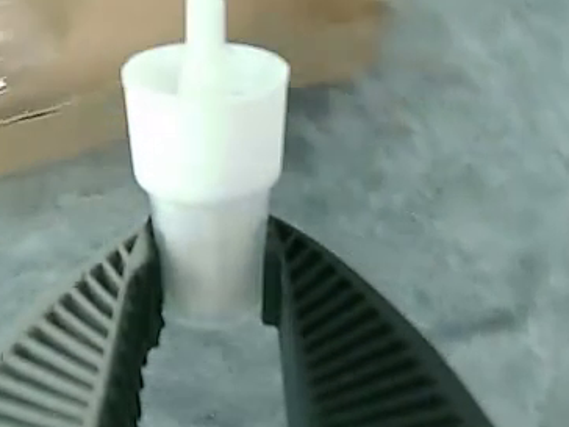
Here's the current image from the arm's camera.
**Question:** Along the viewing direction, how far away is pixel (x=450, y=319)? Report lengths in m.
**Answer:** around 0.229 metres

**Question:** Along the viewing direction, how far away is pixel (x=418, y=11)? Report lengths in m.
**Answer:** around 0.242 metres

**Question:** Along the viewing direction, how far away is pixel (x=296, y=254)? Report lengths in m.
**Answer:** around 0.126 metres

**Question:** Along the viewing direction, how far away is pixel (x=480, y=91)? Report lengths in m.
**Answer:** around 0.238 metres

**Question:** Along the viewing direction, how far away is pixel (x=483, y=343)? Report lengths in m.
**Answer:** around 0.228 metres

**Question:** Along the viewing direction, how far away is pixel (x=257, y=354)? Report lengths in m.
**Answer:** around 0.229 metres

